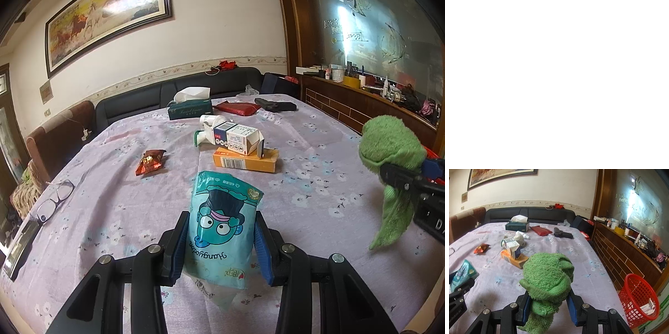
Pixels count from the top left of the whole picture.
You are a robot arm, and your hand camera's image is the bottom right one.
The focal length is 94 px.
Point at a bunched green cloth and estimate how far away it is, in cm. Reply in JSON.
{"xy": [549, 273], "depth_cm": 9.0}
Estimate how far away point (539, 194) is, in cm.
141.1
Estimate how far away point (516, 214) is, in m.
1.429
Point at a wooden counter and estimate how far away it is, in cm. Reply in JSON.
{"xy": [627, 249], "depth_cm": 52.4}
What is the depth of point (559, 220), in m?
1.452
